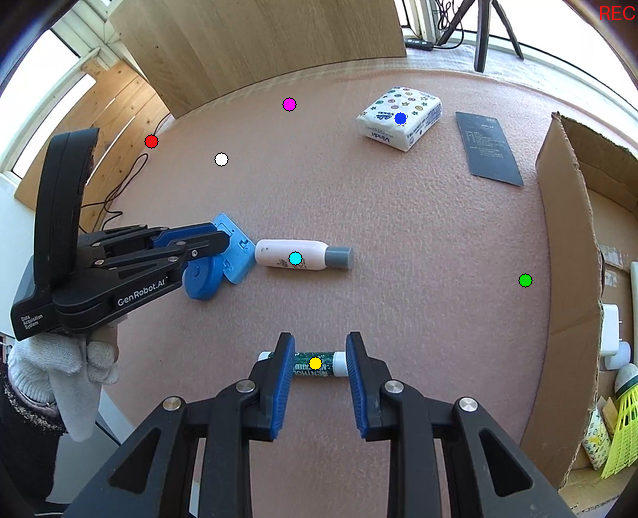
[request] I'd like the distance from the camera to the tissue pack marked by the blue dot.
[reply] 17.1 cm
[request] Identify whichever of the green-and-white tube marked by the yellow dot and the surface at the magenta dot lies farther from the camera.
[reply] The surface at the magenta dot
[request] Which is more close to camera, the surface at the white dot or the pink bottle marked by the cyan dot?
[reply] The pink bottle marked by the cyan dot
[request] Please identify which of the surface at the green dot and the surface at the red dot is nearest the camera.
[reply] The surface at the green dot
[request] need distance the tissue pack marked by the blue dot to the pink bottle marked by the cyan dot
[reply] 15.0 cm
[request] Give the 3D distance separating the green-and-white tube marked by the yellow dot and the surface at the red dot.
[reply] 69.3 cm
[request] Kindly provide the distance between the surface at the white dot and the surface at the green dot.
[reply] 34.9 cm
